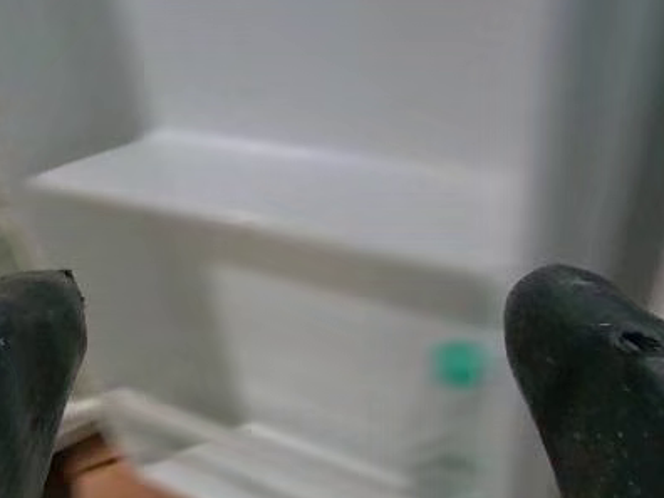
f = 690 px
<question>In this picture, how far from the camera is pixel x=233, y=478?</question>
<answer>about 54.3 centimeters</answer>
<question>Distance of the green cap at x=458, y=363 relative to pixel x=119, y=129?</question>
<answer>about 26.1 centimeters</answer>
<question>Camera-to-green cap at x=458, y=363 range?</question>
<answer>about 42.6 centimeters</answer>
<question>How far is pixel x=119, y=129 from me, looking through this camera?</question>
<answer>about 42.4 centimeters</answer>
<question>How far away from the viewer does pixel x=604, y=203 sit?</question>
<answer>about 29.5 centimeters</answer>
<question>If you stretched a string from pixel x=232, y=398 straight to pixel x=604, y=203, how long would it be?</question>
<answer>about 38.7 centimeters</answer>
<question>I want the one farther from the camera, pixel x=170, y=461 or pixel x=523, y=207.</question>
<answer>pixel x=170, y=461</answer>
